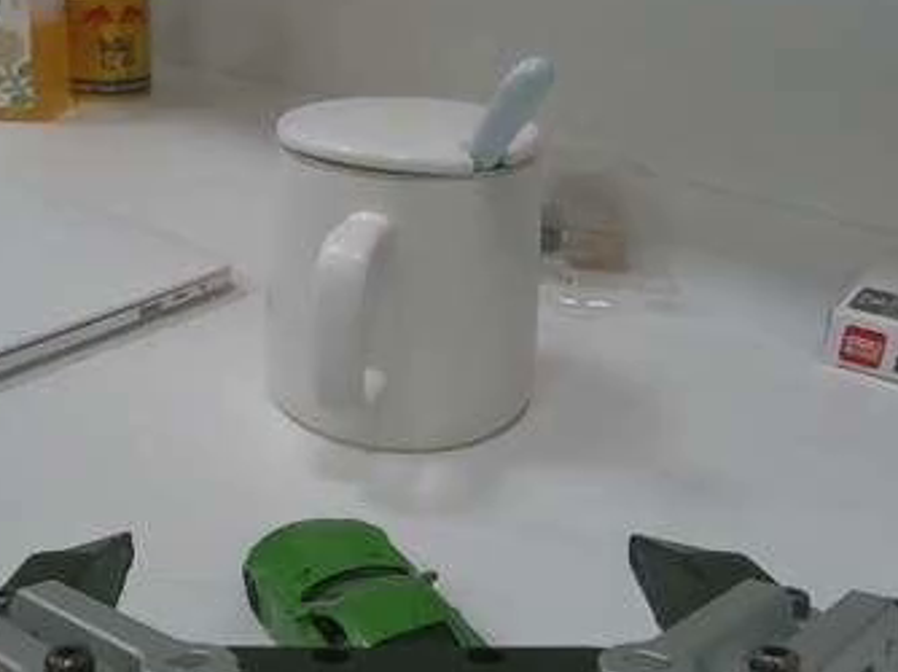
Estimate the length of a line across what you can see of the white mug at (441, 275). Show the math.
Physical span: about 8.4 cm
Opposite edges: (273, 266), (539, 281)
Span in pixels = sqrt((539 - 273)^2 + (281 - 266)^2) = 266 px
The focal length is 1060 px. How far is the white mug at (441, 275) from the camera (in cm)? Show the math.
Depth = focal length * physical span / span in pixels = 1060 * 8.4 / 266 = 33.5 cm
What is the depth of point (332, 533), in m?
0.263
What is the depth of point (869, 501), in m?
0.316
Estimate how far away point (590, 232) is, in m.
0.482
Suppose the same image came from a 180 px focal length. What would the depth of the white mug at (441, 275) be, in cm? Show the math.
Depth = focal length * physical span / span in pixels = 180 * 8.4 / 266 = 5.7 cm
